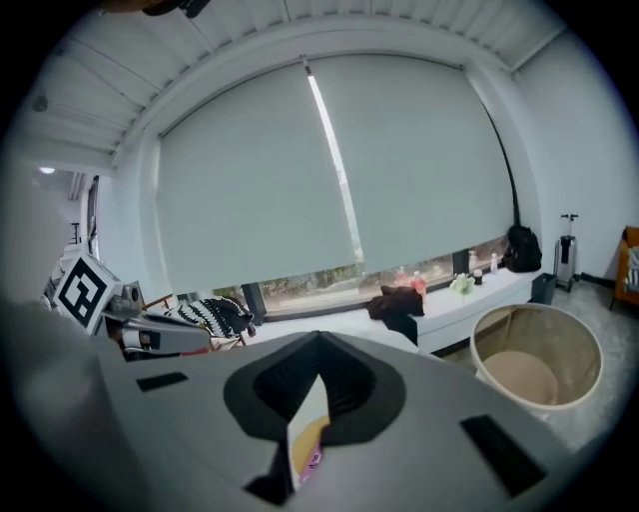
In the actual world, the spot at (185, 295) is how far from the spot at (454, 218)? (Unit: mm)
about 2416 millimeters

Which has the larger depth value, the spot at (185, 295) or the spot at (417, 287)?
the spot at (185, 295)

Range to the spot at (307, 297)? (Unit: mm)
about 1256 millimeters

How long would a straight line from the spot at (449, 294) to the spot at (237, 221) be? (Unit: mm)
about 1595 millimeters

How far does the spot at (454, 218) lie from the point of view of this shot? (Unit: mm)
about 828 millimeters

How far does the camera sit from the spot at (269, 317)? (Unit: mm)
about 1116 millimeters

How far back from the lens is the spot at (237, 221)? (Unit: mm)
about 946 millimeters

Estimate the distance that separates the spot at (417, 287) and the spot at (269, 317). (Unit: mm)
about 1125 millimeters

